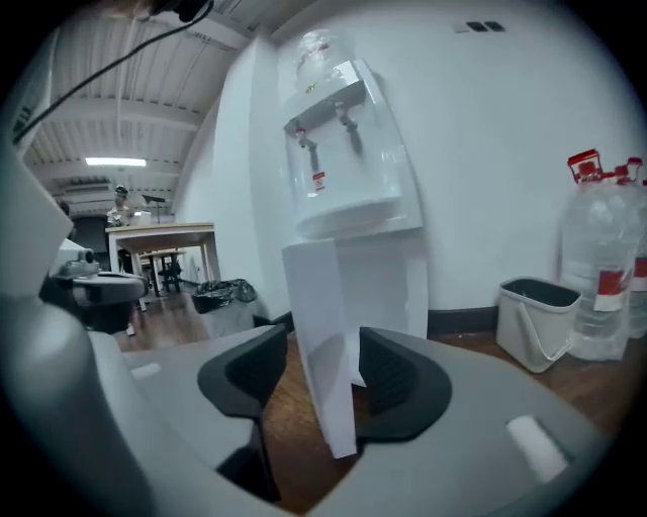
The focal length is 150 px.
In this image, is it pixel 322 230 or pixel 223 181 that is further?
pixel 223 181

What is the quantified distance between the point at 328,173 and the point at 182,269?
195.69 inches

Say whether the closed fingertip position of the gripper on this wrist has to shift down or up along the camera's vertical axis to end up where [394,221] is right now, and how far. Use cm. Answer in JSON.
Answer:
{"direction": "up", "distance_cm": 11.0}

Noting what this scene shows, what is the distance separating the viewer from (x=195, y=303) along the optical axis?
17.08 inches

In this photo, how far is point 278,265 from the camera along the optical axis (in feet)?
2.252

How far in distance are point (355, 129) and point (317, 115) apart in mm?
113

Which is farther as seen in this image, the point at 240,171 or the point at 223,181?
the point at 223,181

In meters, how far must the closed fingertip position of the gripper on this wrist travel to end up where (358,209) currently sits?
0.211

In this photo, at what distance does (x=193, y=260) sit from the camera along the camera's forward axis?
92.06 inches

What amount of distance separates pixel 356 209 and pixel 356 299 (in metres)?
0.234

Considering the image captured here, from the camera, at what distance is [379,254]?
31.4 centimetres

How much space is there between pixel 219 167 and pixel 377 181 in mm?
1012

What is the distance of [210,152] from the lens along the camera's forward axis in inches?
59.86

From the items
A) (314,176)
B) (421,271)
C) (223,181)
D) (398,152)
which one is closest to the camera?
(398,152)

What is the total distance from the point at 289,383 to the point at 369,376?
1.675 feet

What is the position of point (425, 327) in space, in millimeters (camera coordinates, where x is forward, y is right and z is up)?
(273, 215, -154)

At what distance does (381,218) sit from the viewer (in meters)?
0.250

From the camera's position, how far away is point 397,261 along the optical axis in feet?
0.963

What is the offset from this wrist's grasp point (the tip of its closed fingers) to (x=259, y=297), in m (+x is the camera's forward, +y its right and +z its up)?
(0.538, -0.283, -0.137)

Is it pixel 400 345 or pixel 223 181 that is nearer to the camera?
pixel 400 345

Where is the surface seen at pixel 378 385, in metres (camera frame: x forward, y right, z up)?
(0.069, 0.031, -0.075)

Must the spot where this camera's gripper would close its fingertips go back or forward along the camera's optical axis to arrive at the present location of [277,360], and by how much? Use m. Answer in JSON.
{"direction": "back", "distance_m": 0.028}

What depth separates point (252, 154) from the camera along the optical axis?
23.60 inches

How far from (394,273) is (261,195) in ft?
2.048

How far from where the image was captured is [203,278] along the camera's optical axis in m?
1.799

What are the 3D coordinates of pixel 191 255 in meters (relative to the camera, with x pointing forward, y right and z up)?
(2.401, -2.541, -0.015)

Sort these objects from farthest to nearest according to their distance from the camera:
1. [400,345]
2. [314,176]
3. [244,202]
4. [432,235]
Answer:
[244,202]
[432,235]
[314,176]
[400,345]
